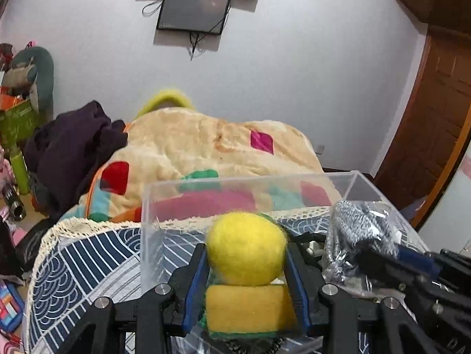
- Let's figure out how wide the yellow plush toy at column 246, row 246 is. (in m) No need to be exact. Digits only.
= 0.04
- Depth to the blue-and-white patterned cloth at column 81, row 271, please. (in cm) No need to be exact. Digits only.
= 16
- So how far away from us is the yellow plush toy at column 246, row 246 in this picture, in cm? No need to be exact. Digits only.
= 10
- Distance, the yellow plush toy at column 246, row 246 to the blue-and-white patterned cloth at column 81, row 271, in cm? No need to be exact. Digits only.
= 19
